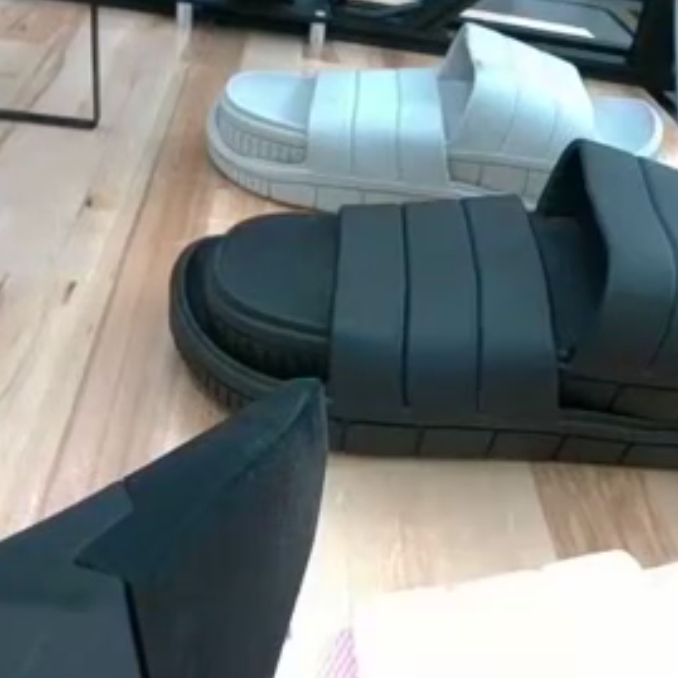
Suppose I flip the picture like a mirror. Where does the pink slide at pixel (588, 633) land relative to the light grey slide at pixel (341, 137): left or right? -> Left
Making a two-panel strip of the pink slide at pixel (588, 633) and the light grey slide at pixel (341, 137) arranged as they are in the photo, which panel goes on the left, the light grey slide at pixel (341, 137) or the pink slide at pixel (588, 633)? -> The light grey slide
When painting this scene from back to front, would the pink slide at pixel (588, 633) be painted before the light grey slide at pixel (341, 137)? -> No
